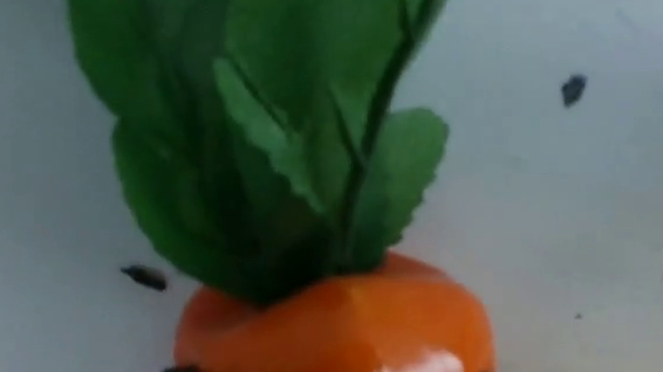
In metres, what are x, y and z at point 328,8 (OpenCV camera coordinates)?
(0.000, -0.020, 0.117)

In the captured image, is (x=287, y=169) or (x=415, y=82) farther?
(x=415, y=82)

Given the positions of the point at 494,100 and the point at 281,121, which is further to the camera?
the point at 494,100

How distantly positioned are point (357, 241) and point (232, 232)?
1.5cm

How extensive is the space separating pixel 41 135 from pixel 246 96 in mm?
38

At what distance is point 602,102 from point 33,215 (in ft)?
0.257

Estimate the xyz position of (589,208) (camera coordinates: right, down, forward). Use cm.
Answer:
(3.6, 0.3, 14.7)

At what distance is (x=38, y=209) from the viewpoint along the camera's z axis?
13.9 cm

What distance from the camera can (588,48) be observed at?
145 mm

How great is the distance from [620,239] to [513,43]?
0.103ft

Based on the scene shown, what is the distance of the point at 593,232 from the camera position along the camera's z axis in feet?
0.485

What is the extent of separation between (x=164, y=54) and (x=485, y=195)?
0.165 feet

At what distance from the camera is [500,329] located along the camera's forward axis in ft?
0.486

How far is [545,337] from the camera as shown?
0.488ft

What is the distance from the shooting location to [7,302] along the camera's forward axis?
14.0cm

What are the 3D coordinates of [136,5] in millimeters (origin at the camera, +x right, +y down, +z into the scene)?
(-22, -21, 120)

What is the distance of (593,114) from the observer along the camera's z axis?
0.478ft

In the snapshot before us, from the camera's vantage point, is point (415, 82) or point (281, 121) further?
point (415, 82)

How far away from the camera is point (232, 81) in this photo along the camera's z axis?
0.371 ft

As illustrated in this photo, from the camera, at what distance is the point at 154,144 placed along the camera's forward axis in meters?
0.119

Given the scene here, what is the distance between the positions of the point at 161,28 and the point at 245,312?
0.111 ft
